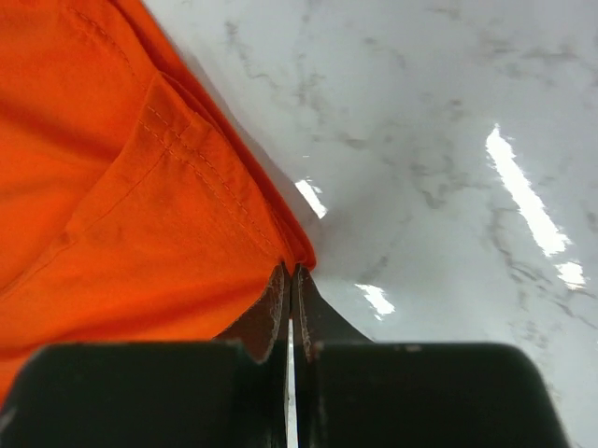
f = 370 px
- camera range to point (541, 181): 4.5 in.
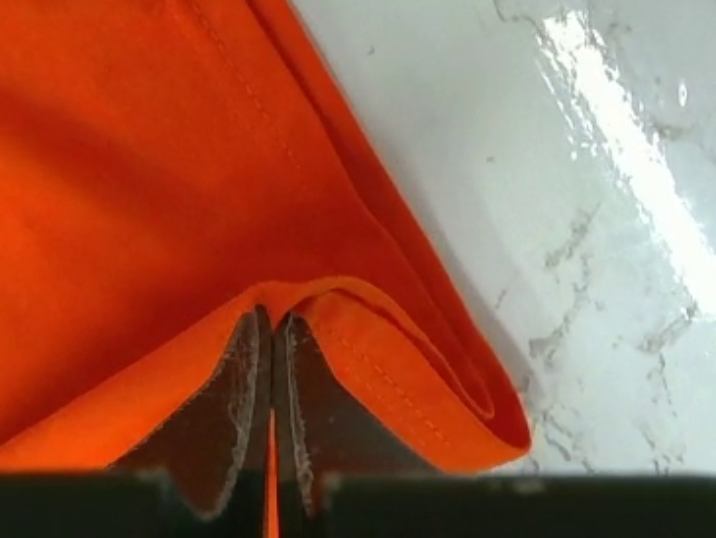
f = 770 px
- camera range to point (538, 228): 7.6 in.
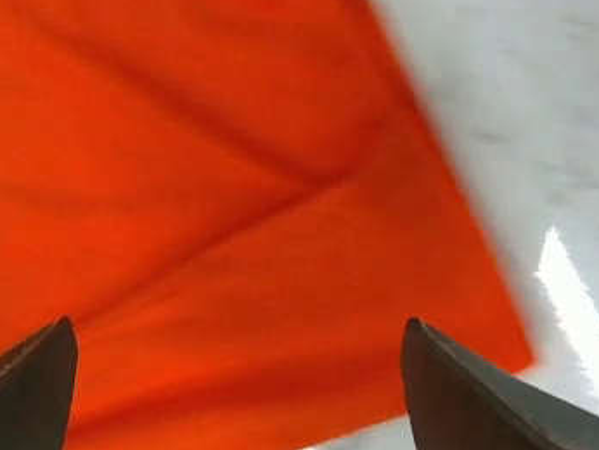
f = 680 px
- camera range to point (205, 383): 11.4 in.
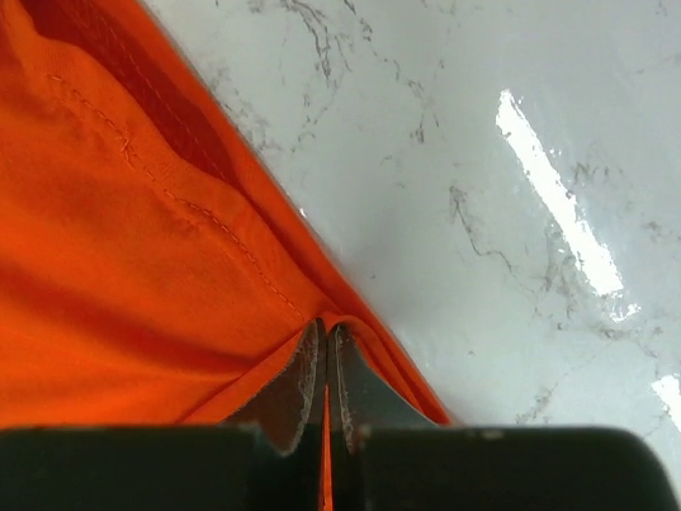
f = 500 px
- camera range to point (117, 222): 5.9 in.
